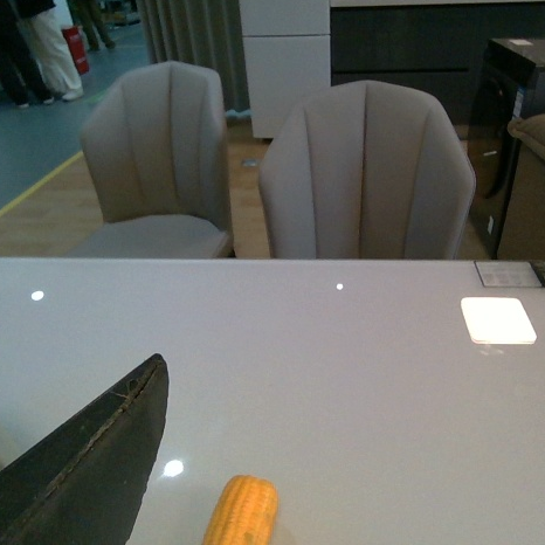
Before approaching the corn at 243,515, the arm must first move 69mm to the left and 280mm down.
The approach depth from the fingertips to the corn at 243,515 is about 143mm.
